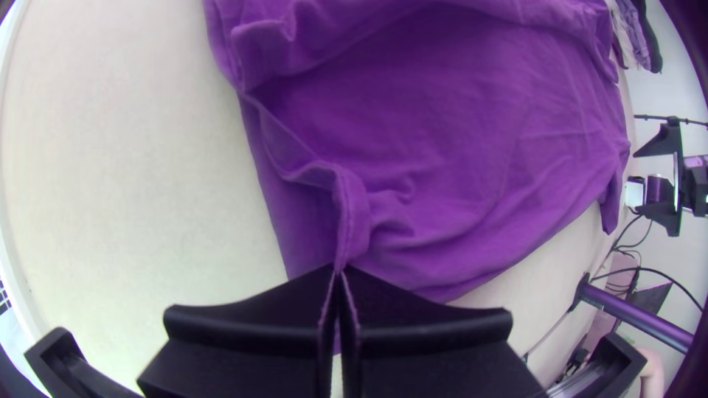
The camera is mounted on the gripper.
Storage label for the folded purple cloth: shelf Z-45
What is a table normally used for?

Holding things or working on

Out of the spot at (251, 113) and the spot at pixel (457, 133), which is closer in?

The spot at (251, 113).

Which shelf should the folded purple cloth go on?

The folded purple cloth should go on shelf Z-45.

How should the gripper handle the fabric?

Pinch an edge and pull gently

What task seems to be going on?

Folding or straightening cloth

